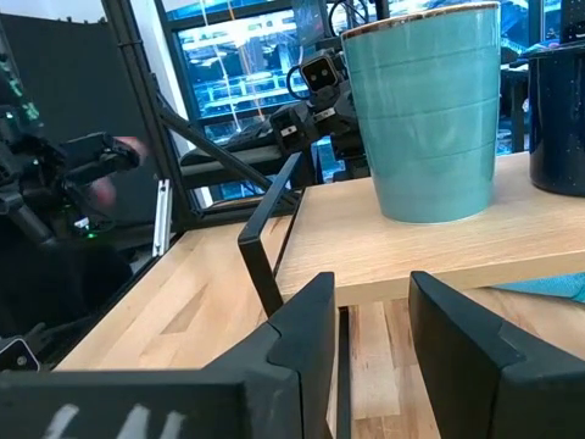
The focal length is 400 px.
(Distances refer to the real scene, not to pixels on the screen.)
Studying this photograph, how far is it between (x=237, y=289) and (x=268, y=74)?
126.71 inches

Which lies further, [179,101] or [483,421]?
[179,101]

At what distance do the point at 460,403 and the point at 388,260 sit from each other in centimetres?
14.3

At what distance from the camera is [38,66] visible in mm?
2921

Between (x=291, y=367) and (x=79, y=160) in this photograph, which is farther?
(x=79, y=160)

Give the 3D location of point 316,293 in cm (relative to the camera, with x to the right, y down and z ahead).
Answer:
(0.6, 1.7, 9.0)

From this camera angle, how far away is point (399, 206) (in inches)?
9.72

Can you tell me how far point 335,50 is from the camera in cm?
57.4

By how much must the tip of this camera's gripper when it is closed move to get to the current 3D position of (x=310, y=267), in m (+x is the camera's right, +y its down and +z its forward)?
(-0.013, 0.008, 0.115)

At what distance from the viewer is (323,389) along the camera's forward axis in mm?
81

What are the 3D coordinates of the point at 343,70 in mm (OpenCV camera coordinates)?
(75, -219, 574)

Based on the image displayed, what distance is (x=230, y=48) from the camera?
343.1 cm

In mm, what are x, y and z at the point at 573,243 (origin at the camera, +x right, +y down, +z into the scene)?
(141, 12, 181)

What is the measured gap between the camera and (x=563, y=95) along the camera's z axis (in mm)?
210

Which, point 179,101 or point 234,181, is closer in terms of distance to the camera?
point 234,181

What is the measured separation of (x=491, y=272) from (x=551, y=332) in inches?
8.28

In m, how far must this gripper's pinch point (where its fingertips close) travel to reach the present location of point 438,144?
0.139

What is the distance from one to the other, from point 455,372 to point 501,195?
0.225 meters

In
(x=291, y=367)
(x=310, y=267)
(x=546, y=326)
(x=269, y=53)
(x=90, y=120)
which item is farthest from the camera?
(x=269, y=53)

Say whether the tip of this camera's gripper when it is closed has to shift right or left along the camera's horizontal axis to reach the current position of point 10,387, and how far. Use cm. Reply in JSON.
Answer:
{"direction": "left", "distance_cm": 4.8}

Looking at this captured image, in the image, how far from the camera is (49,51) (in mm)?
2952

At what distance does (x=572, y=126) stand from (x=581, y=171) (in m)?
0.029

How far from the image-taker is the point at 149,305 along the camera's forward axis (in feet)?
1.799

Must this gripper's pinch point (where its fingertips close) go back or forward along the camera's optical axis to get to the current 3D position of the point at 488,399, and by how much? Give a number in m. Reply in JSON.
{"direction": "back", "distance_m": 0.049}

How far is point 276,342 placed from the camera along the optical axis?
0.067m

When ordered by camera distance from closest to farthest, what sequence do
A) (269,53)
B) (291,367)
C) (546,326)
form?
(291,367) < (546,326) < (269,53)

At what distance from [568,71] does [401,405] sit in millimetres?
254
